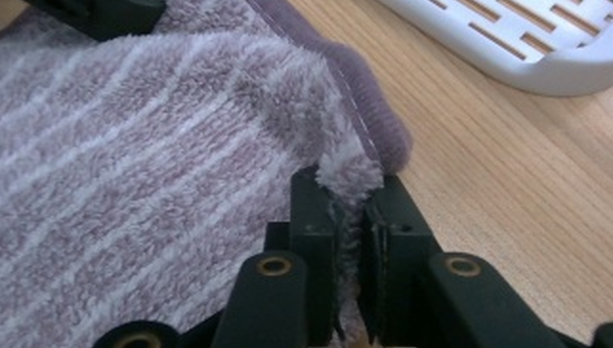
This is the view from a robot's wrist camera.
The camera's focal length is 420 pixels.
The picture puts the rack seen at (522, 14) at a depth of 14 cm.
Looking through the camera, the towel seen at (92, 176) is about 10 cm away.
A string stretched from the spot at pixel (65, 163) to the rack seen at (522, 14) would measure 15 cm.
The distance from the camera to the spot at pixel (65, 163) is 10 cm.
